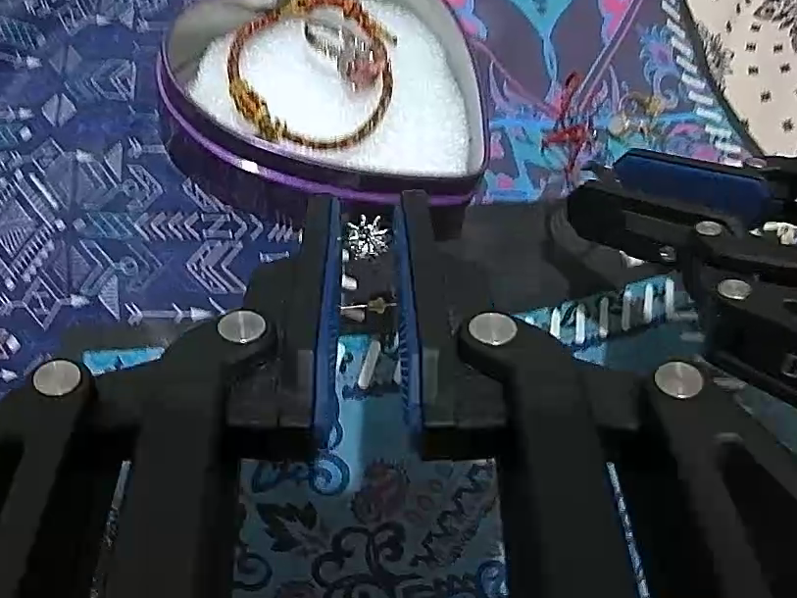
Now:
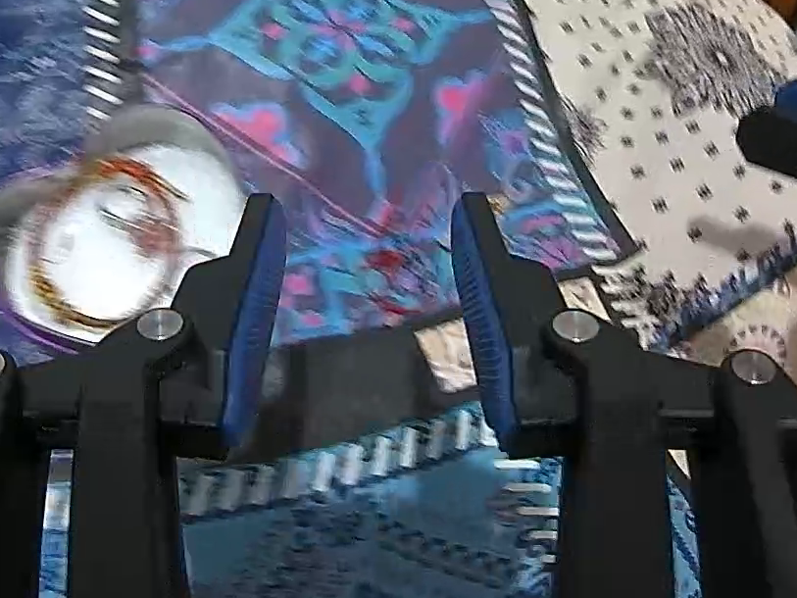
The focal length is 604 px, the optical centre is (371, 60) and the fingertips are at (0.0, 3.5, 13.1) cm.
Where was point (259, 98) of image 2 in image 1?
out of view
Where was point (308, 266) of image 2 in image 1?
[497, 131]
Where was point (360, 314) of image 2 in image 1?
[545, 184]
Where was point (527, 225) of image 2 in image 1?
[677, 130]
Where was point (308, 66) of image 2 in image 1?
out of view
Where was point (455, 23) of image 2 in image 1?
out of view
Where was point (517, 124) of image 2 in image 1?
[663, 40]
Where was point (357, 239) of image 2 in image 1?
[534, 116]
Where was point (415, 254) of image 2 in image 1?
[591, 137]
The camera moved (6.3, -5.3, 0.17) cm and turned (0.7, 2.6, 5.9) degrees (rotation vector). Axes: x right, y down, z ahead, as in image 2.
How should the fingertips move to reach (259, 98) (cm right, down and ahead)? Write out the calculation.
Match in image 1: out of view, so can't triangulate
Depth: about 25.3 cm
Right of the camera = (x - centre x) * depth / focal length = (259 - 371) * 25.3 / 604 = -4.7 cm
Down from the camera = (y - centre y) * depth / focal length = (98 - 60) * 25.3 / 604 = 1.6 cm
From the fingertips = (right, down, depth) - fingertips = (-4.7, 1.6, 25.3) - (0.0, 3.5, 13.1) = (-4.7, -1.9, 12.2) cm
Would the fingertips close on that exact spot? no
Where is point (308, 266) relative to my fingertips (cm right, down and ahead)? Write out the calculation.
Match in image 1: (497, 131)
Lens distortion: small
With the camera's turn undone = (497, 131) rotated by (-0.7, -2.6, -5.9) degrees = (476, 126)
Shift in x = 476 - 308 = 168 px
Pixels from centre = 476 - 371 = 105 px
Depth = (focal length * move right - pixels from centre * move ahead) / shift = (604 * 6.3 - 105 * 0.17) / 168 = (3805.2 - 17.85) / 168 = 3787.35 / 168 = 22.5 cm
Right of the camera: about -2.5 cm
Down from the camera: about 8.1 cm
From the fingertips = (right, down, depth) - fingertips = (-2.5, 8.1, 22.5) - (0.0, 3.5, 13.1) = (-2.5, 4.6, 9.4) cm
Would the fingertips close on that exact spot? no
